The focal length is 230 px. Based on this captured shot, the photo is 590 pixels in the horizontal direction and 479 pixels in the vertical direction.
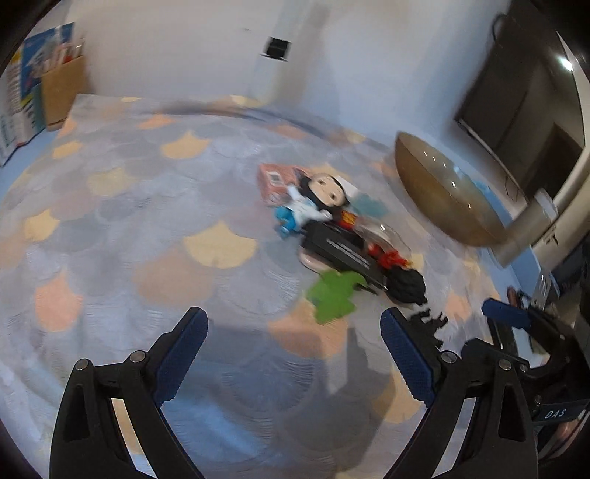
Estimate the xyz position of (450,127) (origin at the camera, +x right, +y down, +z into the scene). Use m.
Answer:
(0.394, -0.296, 0.404)

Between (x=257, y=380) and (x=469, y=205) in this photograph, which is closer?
(x=257, y=380)

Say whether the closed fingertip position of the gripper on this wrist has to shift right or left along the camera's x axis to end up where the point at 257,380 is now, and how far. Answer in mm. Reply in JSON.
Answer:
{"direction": "left", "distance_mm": 20}

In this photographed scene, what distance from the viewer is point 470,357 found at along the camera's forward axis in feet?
0.306

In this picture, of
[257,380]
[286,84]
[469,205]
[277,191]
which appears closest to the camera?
[257,380]

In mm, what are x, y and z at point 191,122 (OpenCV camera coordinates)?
(-132, -163, 243)

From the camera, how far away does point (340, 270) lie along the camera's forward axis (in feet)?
0.556

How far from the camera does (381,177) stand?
1.096ft

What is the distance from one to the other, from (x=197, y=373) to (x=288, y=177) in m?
0.182

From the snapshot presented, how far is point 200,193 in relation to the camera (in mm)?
189

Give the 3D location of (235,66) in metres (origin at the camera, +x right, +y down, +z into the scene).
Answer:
(-0.096, -0.304, 0.285)

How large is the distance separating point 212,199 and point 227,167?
5.0 cm

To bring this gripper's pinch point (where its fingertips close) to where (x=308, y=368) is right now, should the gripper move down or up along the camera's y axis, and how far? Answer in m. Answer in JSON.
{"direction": "down", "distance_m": 0.042}

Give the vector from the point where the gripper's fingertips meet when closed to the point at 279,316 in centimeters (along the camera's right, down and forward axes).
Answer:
(-0.8, 1.2, 1.4)

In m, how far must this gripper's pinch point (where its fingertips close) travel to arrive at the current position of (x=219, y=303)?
0.047

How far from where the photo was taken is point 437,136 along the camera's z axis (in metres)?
0.429

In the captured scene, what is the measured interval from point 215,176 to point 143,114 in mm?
186

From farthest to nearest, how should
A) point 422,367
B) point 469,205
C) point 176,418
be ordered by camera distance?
point 469,205, point 176,418, point 422,367

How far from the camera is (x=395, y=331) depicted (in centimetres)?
8.9

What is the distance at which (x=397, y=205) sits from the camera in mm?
295

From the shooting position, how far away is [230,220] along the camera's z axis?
0.182 metres

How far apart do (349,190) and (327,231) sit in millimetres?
78

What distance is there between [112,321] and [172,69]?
39.7 centimetres

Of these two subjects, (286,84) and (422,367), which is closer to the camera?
(422,367)

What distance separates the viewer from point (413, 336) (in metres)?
0.078
